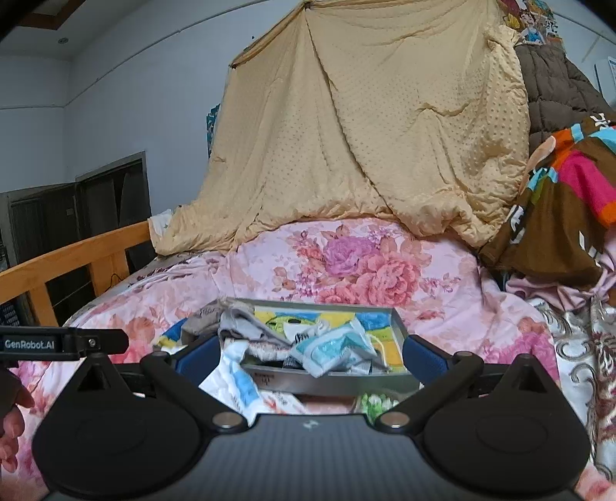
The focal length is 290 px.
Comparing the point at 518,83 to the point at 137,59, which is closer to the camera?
the point at 518,83

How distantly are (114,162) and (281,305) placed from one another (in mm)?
1700

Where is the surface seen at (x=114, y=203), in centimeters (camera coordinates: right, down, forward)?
(-138.4, -45.2, 161.8)

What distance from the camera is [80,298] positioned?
5.563 feet

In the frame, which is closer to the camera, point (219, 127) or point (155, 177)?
point (219, 127)

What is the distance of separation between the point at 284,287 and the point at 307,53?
949 mm

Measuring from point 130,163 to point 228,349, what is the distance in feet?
5.538

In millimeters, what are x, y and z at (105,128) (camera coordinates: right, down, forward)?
(-1415, -951, 1403)

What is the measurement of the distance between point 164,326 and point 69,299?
199.9 centimetres

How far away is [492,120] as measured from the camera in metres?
0.554

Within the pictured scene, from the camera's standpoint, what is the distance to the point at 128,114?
132.9cm

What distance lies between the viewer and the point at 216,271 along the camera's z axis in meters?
0.640

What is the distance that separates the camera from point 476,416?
2.00 inches

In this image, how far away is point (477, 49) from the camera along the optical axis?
0.650m

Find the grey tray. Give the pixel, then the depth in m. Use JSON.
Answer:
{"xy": [331, 380], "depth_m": 0.302}

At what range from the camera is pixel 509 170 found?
1.786ft

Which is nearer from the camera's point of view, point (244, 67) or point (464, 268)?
point (464, 268)

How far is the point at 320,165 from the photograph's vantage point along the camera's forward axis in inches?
33.41

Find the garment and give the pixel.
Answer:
(570, 200)
